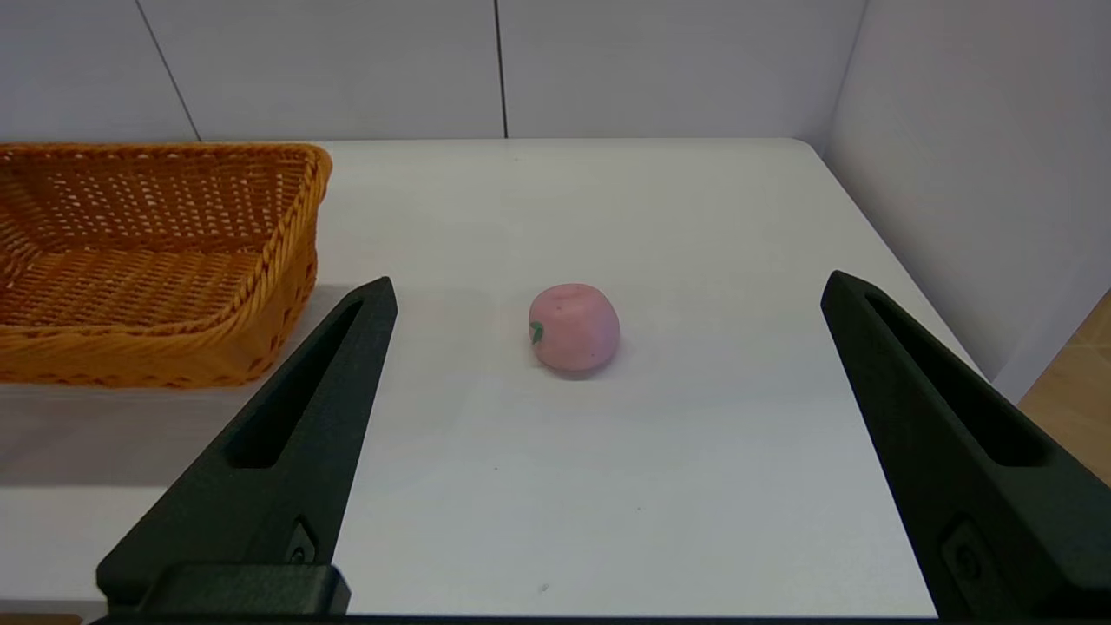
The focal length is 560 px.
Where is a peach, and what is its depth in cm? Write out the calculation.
Position in the image: (575, 326)
Endpoints: (529, 330), (620, 330)
Size in the image = 620 - 529 = 91 px
True size ≈ 6.2 cm
Distance = focal length · true size / size in the image = 560 · 6.2 / 91 = 38.2 cm
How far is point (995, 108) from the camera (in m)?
0.414
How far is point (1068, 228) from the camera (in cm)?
35.2
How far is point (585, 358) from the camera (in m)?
0.383
